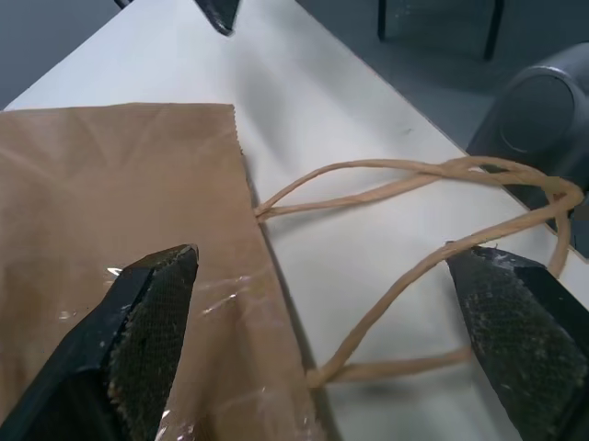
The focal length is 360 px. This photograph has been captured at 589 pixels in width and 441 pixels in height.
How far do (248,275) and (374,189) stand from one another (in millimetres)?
55

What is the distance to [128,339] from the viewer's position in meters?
0.062

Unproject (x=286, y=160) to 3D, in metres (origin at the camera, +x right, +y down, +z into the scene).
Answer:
(-0.003, -0.027, 0.159)

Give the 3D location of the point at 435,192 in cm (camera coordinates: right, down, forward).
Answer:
(4.9, -1.0, 12.4)

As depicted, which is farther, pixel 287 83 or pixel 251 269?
pixel 287 83

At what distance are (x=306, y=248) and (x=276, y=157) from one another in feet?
0.174

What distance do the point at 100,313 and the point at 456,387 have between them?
3.28 inches

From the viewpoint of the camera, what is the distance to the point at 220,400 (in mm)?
100

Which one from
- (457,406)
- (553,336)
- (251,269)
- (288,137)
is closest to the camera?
(553,336)

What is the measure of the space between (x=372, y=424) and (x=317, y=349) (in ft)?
0.075

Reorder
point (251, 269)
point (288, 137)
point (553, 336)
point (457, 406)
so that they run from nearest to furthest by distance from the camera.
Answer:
point (553, 336), point (457, 406), point (251, 269), point (288, 137)

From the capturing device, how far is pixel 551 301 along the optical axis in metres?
0.066

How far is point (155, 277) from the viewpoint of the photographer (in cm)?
7.5

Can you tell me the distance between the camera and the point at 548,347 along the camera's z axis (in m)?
0.063

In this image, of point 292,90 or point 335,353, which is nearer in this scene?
point 335,353

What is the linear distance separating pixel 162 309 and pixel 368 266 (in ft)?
0.211

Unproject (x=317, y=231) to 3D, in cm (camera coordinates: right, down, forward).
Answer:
(0.9, 0.3, 13.2)

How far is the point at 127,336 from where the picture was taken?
0.202ft

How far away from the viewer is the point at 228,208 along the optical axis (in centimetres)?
14.8

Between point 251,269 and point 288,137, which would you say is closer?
point 251,269

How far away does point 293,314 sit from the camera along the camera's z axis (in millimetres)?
112

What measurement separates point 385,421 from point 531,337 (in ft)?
0.140

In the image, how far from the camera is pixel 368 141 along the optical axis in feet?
0.488
